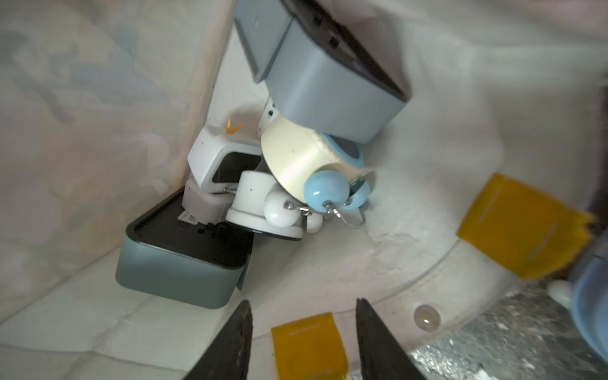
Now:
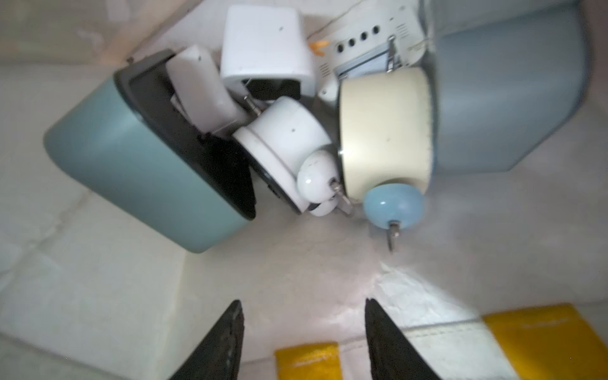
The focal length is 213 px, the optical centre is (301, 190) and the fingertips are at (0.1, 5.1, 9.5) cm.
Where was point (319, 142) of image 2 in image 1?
[269, 186]
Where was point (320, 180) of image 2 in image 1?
[278, 208]
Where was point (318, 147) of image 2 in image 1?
[269, 190]
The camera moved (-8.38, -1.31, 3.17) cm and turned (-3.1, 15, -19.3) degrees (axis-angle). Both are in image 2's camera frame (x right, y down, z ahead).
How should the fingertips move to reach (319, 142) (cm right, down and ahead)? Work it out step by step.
Match in image 1: (269, 186)
Lens distortion: small
Corrected for the turn = (269, 186) rotated by (3.1, -15, 19.3) degrees = (215, 153)
Parallax in x = 215 - 319 = -104 px
Pixels from centre = 215 - 301 = -86 px
Depth = (focal length × move right - pixels from centre × move ahead) / parallax = (213 × (-8.38) - (-86) × 3.17) / (-104) = (-1784.94 - (-272.62)) / (-104) = -1512.32 / (-104) = 14.5 cm
Right of the camera ≈ 1.2 cm
Down from the camera ≈ -3.0 cm
From the fingertips = (right, down, depth) - fingertips = (1.2, -3.0, 14.5) - (0.1, 5.1, 9.5) = (1.1, -8.1, 5.0) cm
Is that point where the fingertips would close? no
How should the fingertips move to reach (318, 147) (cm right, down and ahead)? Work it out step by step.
Match in image 1: (269, 190)
Lens distortion: small
Corrected for the turn = (269, 190) rotated by (3.1, -15, 19.3) degrees = (213, 157)
Parallax in x = 213 - 318 = -105 px
Pixels from centre = 213 - 301 = -88 px
Depth = (focal length × move right - pixels from centre × move ahead) / parallax = (213 × (-8.38) - (-88) × 3.17) / (-105) = (-1784.94 - (-278.96)) / (-105) = -1505.98 / (-105) = 14.3 cm
Right of the camera ≈ 1.1 cm
Down from the camera ≈ -2.7 cm
From the fingertips = (right, down, depth) - fingertips = (1.1, -2.7, 14.3) - (0.1, 5.1, 9.5) = (1.0, -7.8, 4.8) cm
Is that point where the fingertips would close? no
